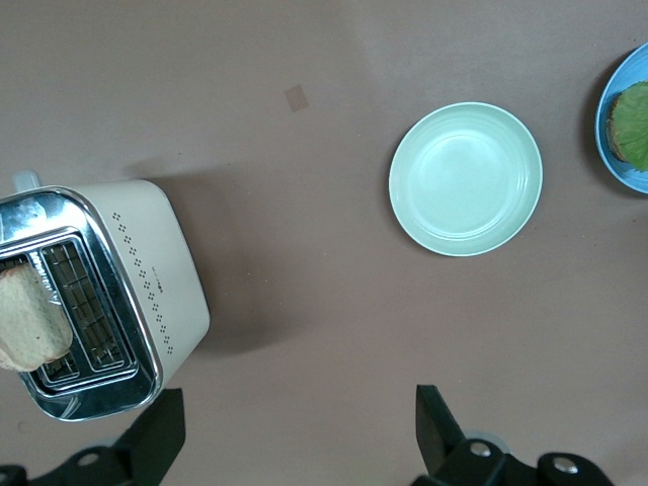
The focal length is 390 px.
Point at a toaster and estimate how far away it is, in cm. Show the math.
Location: (104, 245)
Endpoints: (85, 186), (126, 411)
Apparent size = √((126 - 85)² + (411 - 186)²) = 229 px
Real size ≈ 24.3 cm
Distance = focal length · real size / apparent size = 390 · 24.3 / 229 = 41.4 cm
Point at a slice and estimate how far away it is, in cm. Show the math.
Location: (34, 326)
Endpoints: (36, 271), (36, 368)
Apparent size = 368 - 271 = 97 px
Real size ≈ 9.6 cm
Distance = focal length · real size / apparent size = 390 · 9.6 / 97 = 38.6 cm
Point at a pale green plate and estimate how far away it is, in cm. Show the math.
Location: (467, 166)
Endpoints: (409, 235), (521, 123)
Apparent size = √((521 - 409)² + (235 - 123)²) = 158 px
Real size ≈ 20.0 cm
Distance = focal length · real size / apparent size = 390 · 20.0 / 158 = 49.4 cm
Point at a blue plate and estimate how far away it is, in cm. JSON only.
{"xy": [622, 80], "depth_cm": 49.0}
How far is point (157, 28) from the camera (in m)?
0.51
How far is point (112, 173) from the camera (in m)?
0.55
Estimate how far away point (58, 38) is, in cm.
51.3
